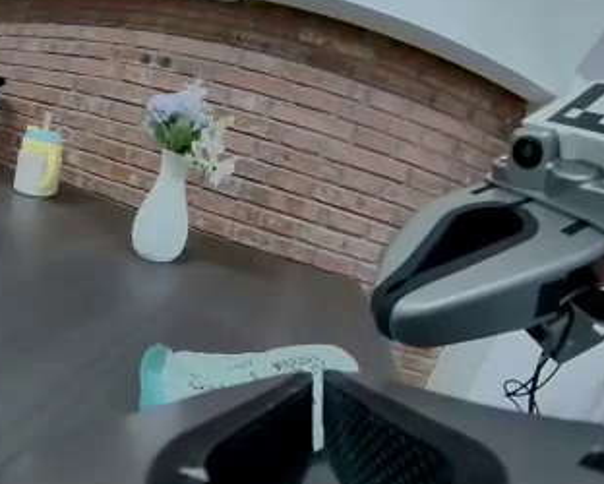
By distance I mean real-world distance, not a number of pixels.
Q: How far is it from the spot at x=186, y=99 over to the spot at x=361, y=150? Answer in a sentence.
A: It's about 490 millimeters.
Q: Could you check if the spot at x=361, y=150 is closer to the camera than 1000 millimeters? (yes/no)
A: yes
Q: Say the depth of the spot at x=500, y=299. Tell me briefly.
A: Depth: 97 millimeters.
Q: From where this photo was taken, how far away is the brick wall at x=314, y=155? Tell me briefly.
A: Approximately 771 millimeters.
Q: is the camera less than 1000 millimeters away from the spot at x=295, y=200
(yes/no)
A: yes
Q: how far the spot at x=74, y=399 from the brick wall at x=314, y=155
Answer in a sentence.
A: I'd say 719 millimeters.
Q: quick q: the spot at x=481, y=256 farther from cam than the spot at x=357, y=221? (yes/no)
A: no
